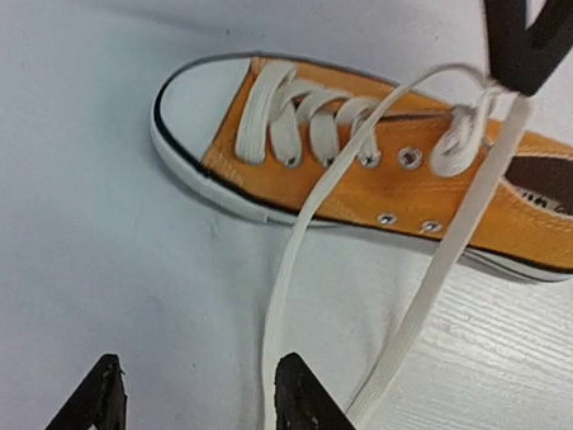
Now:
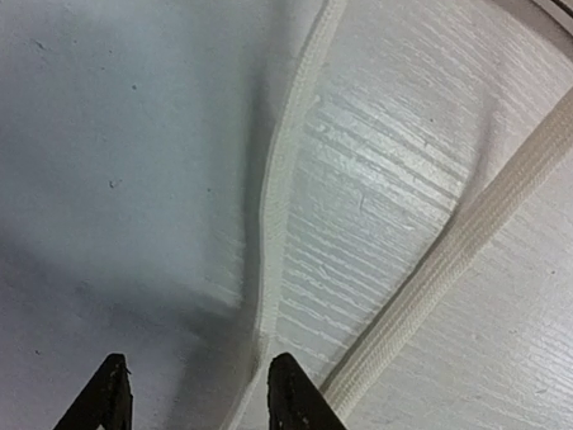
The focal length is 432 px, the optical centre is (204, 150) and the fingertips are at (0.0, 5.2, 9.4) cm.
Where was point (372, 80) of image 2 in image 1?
[317, 304]
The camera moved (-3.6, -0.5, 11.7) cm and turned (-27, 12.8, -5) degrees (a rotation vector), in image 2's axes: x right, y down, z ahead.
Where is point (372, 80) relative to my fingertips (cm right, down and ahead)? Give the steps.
In image 1: (317, 304)
Lens distortion: significant, but it mostly cancels in the depth
Corrected for the turn = (317, 304) rotated by (27, -12.8, 5) degrees = (209, 97)
Shift in x = 209 - 372 = -163 px
Pixels from centre = 209 - 204 = 5 px
Depth = (focal length · move right - pixels from centre · move ahead) / shift = (432 · (-3.6) - 5 · 11.7) / (-163) = (-1555.2 - 58.5) / (-163) = -1613.7 / (-163) = 9.9 cm
Right of the camera ≈ 4.1 cm
Down from the camera ≈ -1.7 cm
From the fingertips = (right, down, depth) - fingertips = (4.1, -1.7, 9.9) - (0.0, 5.2, 9.4) = (4.1, -6.9, 0.5) cm
Is that point where the fingertips would close? no
